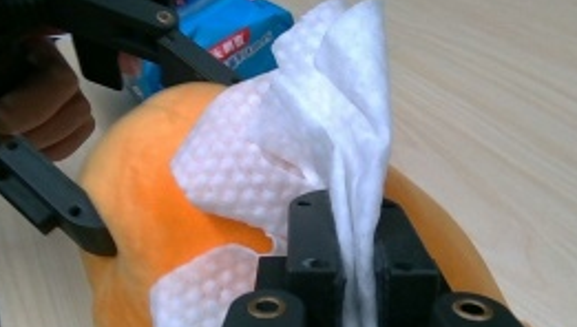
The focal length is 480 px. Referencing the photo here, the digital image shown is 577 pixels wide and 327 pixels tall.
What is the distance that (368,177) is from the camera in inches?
3.65

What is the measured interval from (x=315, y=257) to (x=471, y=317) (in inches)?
1.00

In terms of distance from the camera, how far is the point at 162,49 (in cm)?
17.0

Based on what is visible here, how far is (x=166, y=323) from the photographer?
10.9 centimetres

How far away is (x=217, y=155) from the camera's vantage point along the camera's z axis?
0.122 meters

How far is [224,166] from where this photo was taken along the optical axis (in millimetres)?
120

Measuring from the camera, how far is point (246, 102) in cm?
13.3

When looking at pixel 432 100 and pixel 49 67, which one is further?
pixel 432 100

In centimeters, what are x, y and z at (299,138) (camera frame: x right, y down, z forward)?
(0.3, -0.6, 11.6)

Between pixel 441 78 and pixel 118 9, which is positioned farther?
pixel 441 78

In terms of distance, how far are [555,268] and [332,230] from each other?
0.616ft

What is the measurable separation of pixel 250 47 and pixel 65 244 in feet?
0.552

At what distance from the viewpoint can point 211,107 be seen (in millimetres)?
135

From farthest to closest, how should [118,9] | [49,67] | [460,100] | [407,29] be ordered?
1. [407,29]
2. [460,100]
3. [49,67]
4. [118,9]

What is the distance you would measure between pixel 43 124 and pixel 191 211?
120mm

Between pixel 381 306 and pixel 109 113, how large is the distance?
36.3 centimetres

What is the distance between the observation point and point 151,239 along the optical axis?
11.9 cm

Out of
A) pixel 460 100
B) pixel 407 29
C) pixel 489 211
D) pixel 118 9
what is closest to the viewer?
pixel 118 9

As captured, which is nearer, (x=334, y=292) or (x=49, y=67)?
(x=334, y=292)

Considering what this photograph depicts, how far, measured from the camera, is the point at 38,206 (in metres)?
0.133

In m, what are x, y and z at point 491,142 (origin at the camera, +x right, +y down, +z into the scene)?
(0.127, -0.013, 0.299)

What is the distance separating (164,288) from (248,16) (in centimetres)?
24.0

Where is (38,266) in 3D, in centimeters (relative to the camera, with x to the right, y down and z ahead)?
(-14.5, 6.0, 27.6)
